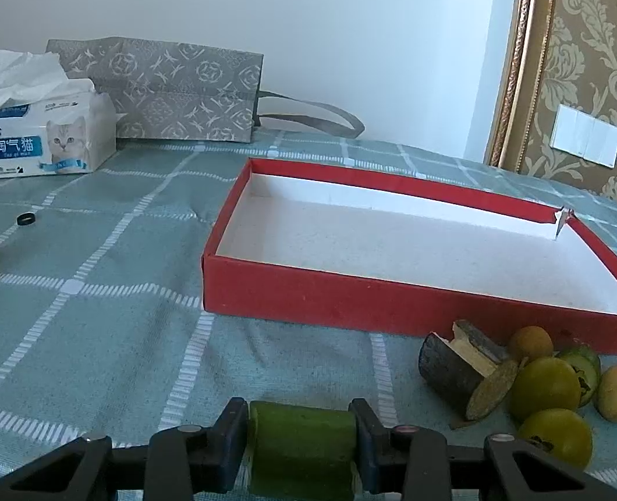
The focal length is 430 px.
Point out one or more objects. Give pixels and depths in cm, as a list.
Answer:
- grey bag (163, 86): 50.4 cm
- checked cloth (81, 336): 19.7 cm
- tissue box (46, 135): 37.8 cm
- red tray (418, 305): 22.1 cm
- dark stub (467, 376): 17.1 cm

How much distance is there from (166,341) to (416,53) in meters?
0.766

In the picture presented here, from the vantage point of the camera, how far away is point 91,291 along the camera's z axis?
23.2 centimetres

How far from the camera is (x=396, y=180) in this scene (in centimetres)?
39.1

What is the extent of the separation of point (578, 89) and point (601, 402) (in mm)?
757

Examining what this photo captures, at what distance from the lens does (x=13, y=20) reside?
2.274ft

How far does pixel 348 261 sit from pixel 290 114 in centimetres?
44.0

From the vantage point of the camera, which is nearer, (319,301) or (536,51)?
(319,301)

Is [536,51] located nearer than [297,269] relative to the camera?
No

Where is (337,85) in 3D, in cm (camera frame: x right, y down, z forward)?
(5.6, -31.9, 80.1)

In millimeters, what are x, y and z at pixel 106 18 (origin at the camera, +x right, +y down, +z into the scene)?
(-395, -480, 719)

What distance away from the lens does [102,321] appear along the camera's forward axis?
210 millimetres

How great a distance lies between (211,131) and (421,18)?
1.658ft

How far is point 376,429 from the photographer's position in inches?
4.32

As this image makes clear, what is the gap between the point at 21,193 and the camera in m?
0.350

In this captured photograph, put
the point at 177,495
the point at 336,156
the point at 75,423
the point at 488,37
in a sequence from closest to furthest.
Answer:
the point at 177,495 → the point at 75,423 → the point at 336,156 → the point at 488,37

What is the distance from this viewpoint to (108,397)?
0.164 meters

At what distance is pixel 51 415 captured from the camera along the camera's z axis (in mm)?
149
